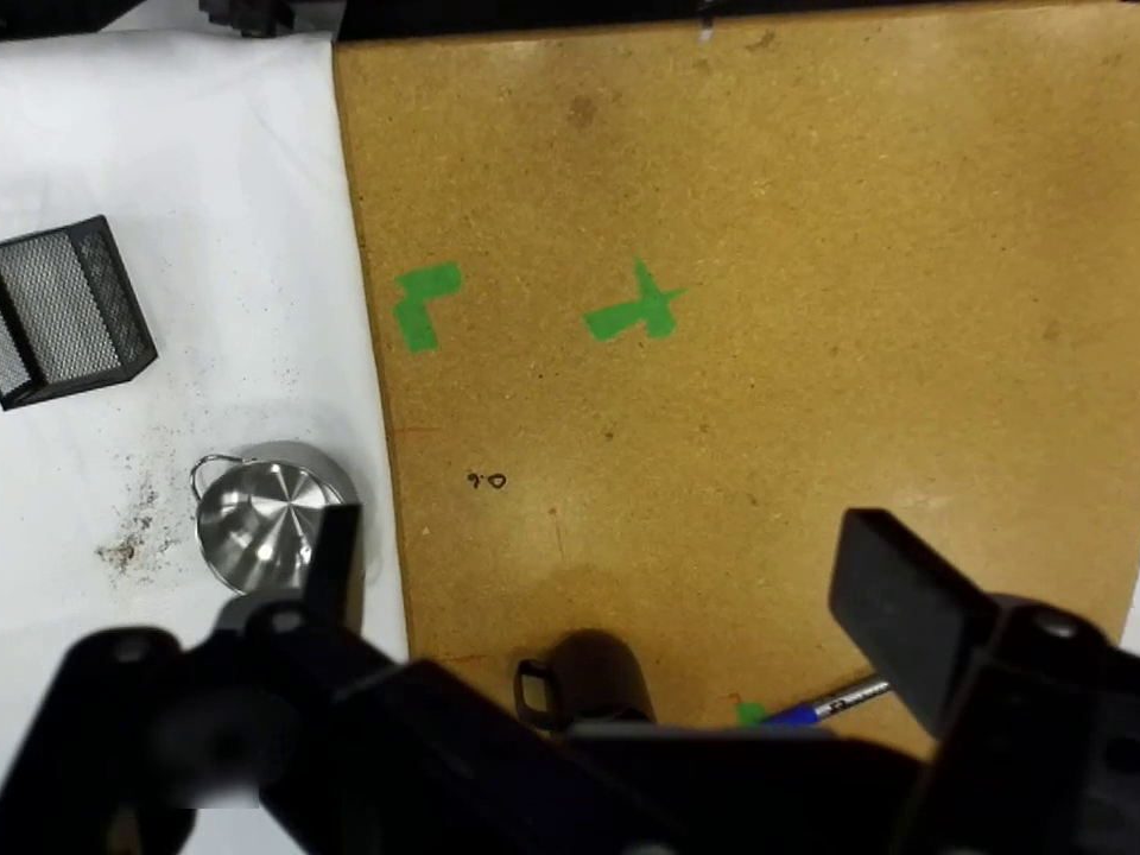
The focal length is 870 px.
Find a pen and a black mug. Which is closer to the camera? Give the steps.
Pen: at (814, 710), depth ≈ 74.2 cm
Black mug: at (587, 672), depth ≈ 65.8 cm
Compare the depths: 65.8 < 74.2
Closer to the camera: black mug
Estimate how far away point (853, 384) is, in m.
0.65
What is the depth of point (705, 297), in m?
0.62
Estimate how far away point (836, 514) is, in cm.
68.4
